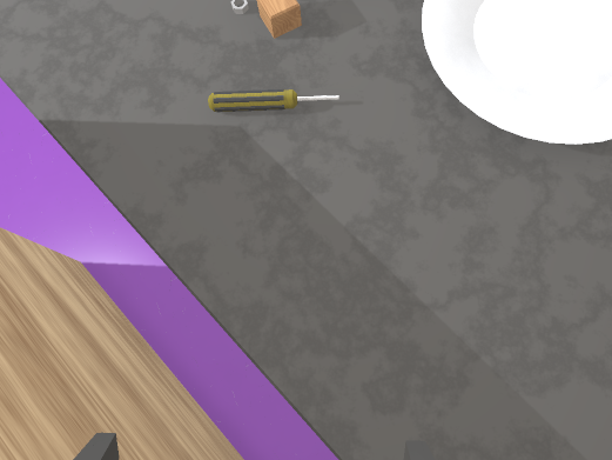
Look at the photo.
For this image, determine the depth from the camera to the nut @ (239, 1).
approx. 16.4 inches
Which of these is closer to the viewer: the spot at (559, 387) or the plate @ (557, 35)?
the spot at (559, 387)
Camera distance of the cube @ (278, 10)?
approx. 15.1 inches
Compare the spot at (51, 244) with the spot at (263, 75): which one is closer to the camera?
the spot at (263, 75)
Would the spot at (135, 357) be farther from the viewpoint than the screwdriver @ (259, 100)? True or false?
true
